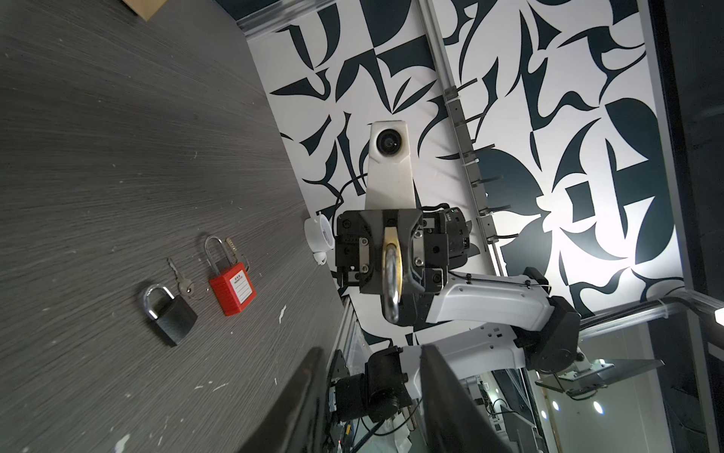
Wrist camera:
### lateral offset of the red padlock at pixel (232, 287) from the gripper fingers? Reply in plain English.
To line the gripper up with the red padlock at pixel (232, 287), it needs to move 6.2 inches left.

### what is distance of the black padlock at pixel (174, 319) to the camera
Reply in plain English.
The black padlock at pixel (174, 319) appears at a camera distance of 8.7 inches.

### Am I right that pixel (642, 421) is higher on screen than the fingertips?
No.

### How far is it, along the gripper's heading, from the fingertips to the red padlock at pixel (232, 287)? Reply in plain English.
The approach depth from the fingertips to the red padlock at pixel (232, 287) is about 6.6 inches.

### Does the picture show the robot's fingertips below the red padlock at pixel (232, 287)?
Yes.

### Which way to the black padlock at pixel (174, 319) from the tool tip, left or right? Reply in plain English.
For alignment with the black padlock at pixel (174, 319), the direction of travel is left.

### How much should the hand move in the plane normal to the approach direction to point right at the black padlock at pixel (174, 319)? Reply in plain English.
The alignment correction needed for the black padlock at pixel (174, 319) in the gripper's frame is 6.7 inches left and 3.4 inches down.

